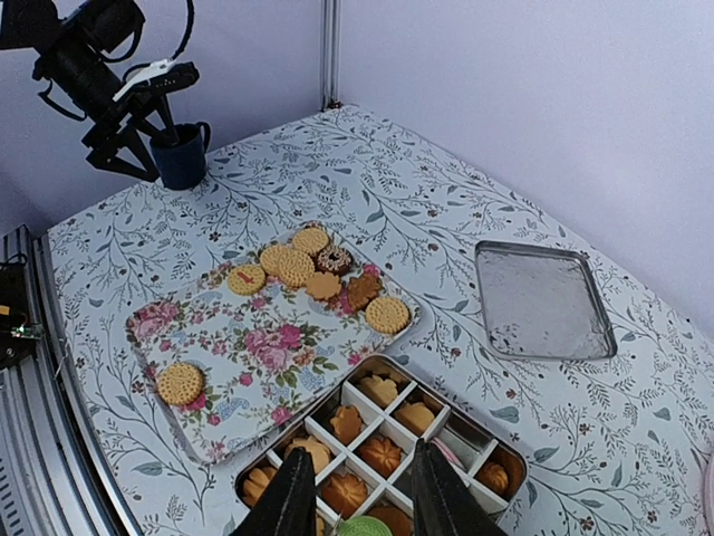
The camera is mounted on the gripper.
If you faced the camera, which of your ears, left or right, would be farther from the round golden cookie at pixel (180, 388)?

left

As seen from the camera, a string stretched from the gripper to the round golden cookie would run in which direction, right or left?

left

